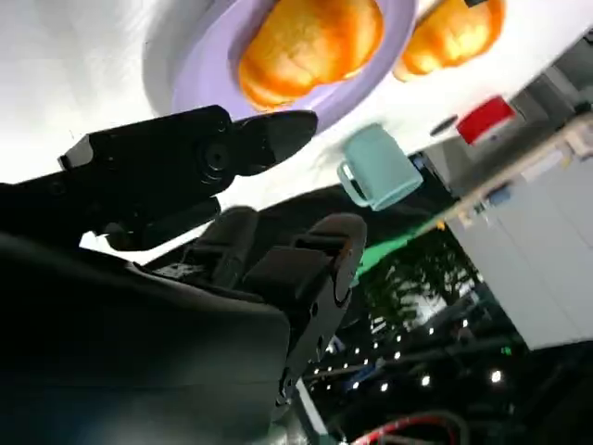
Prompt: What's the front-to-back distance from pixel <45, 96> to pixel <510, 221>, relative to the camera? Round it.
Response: 2.1 m

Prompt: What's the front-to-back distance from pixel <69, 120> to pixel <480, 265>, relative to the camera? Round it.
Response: 2.4 m

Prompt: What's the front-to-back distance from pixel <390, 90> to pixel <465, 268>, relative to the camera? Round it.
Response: 3.4 m

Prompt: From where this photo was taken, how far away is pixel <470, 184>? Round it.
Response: 2.0 m

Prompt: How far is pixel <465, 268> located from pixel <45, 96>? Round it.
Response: 4.1 m

